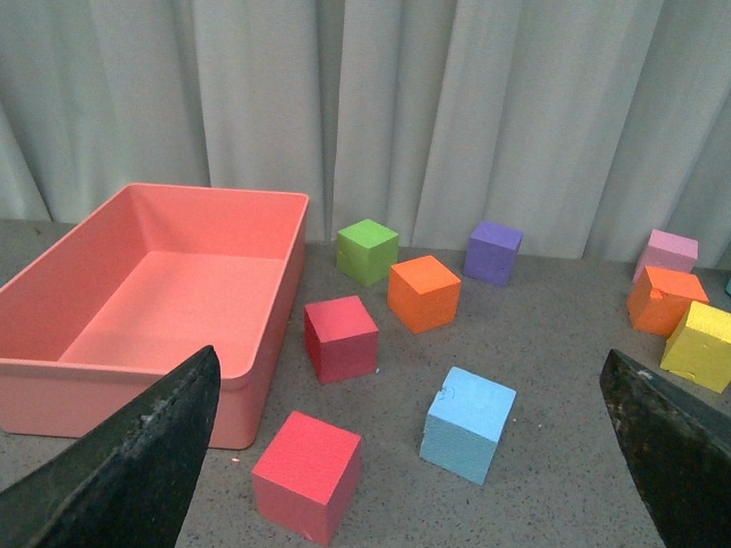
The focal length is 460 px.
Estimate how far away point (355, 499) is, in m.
0.363
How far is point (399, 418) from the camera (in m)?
0.433
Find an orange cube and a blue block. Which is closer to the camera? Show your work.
Orange cube: at (660, 297), depth ~ 53.3 cm
Blue block: at (471, 408), depth ~ 37.1 cm
Comparison: 37.1 < 53.3
Closer: blue block
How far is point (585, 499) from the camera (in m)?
0.373
